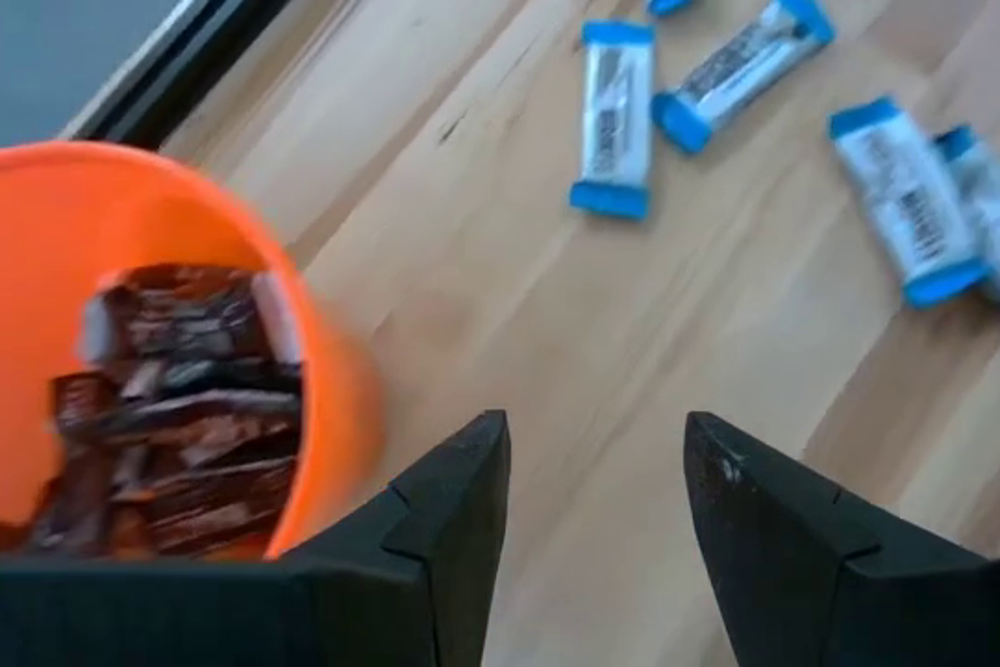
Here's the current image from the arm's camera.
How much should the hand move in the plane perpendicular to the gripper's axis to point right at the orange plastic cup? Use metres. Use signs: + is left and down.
[0.154, -0.031]
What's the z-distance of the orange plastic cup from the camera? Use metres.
0.179
